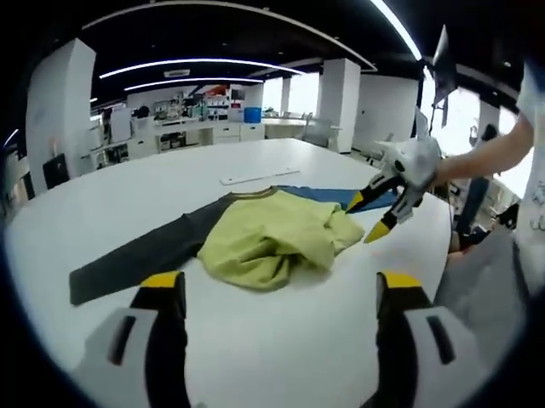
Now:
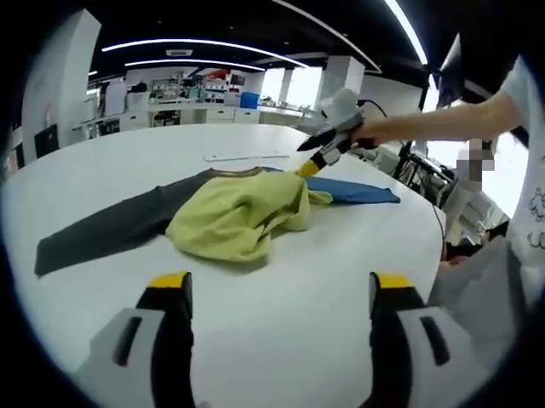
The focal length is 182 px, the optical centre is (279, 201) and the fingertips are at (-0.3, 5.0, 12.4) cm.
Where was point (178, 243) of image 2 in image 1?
[210, 267]
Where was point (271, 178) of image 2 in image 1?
[287, 197]
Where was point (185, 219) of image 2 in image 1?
[215, 243]
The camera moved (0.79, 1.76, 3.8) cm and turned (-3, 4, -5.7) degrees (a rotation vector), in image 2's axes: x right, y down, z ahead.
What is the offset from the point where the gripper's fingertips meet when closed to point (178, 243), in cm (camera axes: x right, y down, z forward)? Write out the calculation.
In image 1: (210, 267)
Lens distortion: too large to triangulate
Depth ≈ 20.8 cm
Right of the camera ≈ -13.3 cm
Down from the camera ≈ 5.5 cm
Offset = (right, down, depth) - fingertips = (-13.3, 5.5, 20.8) - (-0.3, 5.0, 12.4) = (-13.0, 0.5, 8.4) cm
Between the fingers? no
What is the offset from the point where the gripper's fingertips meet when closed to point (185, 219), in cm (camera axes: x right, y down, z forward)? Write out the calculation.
In image 1: (215, 243)
Lens distortion: too large to triangulate
Depth ≈ 24.8 cm
Right of the camera ≈ -14.3 cm
Down from the camera ≈ 2.7 cm
Offset = (right, down, depth) - fingertips = (-14.3, 2.7, 24.8) - (-0.3, 5.0, 12.4) = (-14.0, -2.3, 12.4) cm
Between the fingers? no
